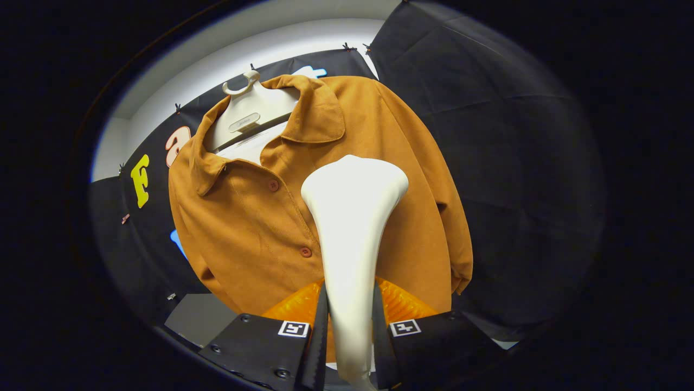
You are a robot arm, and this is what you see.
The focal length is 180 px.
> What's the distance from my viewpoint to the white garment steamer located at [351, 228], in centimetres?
It's about 11.8 cm away.
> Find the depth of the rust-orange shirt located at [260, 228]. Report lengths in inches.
I'd say 8.1 in.
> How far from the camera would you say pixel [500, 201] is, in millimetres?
It's about 458 mm away.
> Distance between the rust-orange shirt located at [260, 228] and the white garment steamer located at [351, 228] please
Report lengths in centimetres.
Straight line: 14.7 cm.
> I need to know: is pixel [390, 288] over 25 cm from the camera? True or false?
False.
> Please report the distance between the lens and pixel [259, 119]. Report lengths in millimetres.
Looks like 193 mm.
